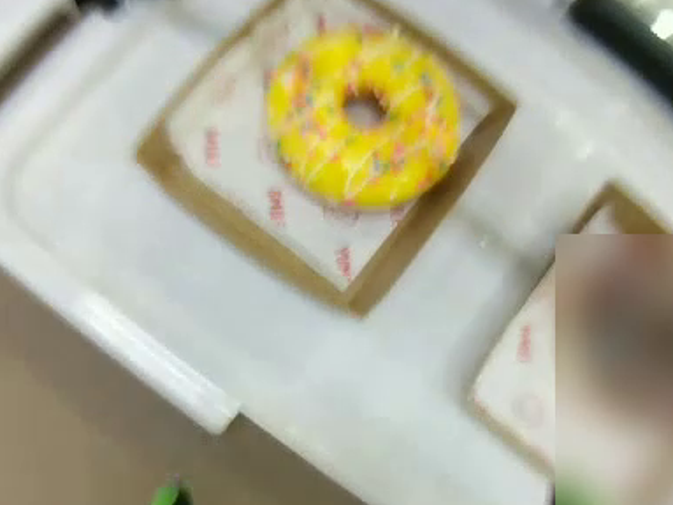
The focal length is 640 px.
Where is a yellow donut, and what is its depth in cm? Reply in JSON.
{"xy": [382, 164], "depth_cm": 28.1}
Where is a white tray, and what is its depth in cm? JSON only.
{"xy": [362, 396], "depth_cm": 30.3}
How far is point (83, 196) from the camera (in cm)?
29.1
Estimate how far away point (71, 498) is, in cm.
28.2
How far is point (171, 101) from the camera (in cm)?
27.7
